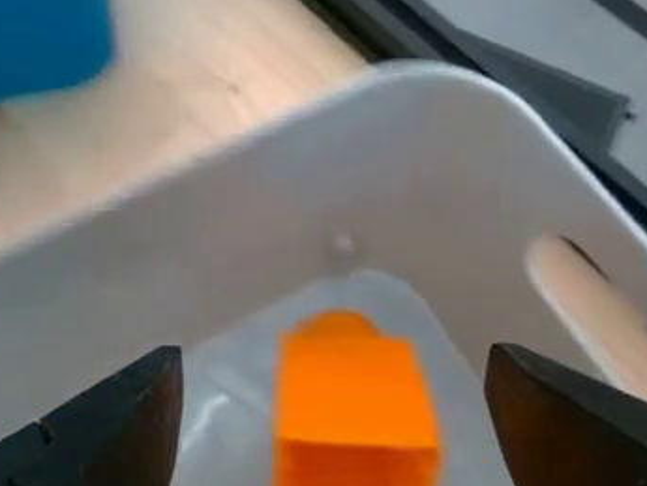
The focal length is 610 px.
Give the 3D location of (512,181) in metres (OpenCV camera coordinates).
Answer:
(0.037, -0.012, 0.124)

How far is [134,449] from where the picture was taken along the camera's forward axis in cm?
7.7

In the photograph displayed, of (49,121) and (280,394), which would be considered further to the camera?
(49,121)

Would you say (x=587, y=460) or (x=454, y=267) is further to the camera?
(x=454, y=267)

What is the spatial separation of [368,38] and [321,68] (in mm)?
19

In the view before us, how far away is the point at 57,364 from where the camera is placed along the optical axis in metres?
0.137

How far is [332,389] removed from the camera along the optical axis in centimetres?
12.1

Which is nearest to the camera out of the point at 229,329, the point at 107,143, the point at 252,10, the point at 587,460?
the point at 587,460

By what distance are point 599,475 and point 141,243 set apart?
86 mm

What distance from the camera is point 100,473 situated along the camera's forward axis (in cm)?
6.6

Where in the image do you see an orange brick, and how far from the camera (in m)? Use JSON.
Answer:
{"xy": [357, 421], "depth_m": 0.114}

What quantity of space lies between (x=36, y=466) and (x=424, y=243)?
0.121 meters

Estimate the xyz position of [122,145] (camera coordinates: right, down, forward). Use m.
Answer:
(-0.068, -0.033, 0.201)

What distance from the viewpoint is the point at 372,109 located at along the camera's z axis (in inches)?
4.85

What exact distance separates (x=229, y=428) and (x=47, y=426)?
100mm

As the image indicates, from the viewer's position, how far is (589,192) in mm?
111

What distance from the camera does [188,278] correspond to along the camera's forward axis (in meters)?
0.140

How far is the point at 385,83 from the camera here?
0.388ft

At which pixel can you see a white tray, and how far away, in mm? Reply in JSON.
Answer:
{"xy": [424, 130], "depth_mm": 130}
